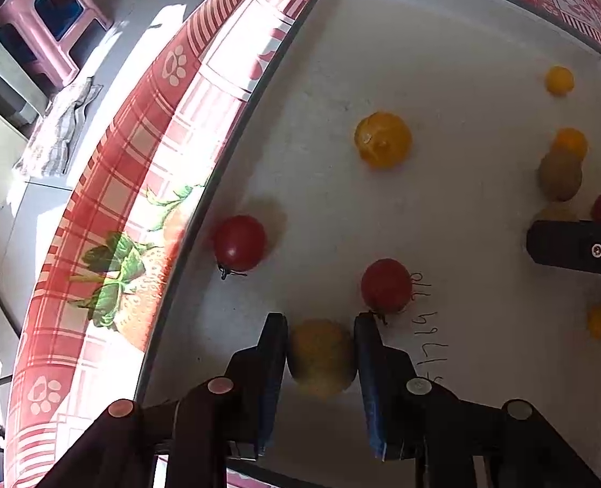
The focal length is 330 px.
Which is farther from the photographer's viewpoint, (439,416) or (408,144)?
(408,144)

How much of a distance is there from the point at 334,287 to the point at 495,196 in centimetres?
9.0

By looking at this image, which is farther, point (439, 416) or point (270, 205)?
point (270, 205)

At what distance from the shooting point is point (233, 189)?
0.430 ft

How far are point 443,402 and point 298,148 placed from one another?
0.399 ft

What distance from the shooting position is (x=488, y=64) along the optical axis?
16.4 centimetres

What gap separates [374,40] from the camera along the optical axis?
0.170m

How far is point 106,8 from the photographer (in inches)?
41.14

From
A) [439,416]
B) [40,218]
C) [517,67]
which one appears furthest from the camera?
[40,218]

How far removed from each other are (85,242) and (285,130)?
10.3 centimetres

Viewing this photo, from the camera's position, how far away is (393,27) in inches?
6.84

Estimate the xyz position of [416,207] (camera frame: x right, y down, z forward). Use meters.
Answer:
(0.051, -0.016, 0.140)

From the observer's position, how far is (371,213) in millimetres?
140

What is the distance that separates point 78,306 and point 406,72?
0.196 metres

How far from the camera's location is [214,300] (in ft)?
0.437

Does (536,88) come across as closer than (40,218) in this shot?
Yes

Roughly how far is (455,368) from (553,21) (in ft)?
0.784

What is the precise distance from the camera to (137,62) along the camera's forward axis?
0.909 meters

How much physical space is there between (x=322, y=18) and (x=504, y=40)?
134 millimetres

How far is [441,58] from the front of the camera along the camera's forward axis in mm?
165

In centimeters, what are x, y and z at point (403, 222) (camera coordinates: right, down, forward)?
(4.4, -0.9, 13.8)

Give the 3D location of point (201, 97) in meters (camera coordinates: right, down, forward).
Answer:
(-0.048, -0.069, 0.143)

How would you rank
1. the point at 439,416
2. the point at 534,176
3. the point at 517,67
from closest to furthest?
the point at 439,416 → the point at 534,176 → the point at 517,67
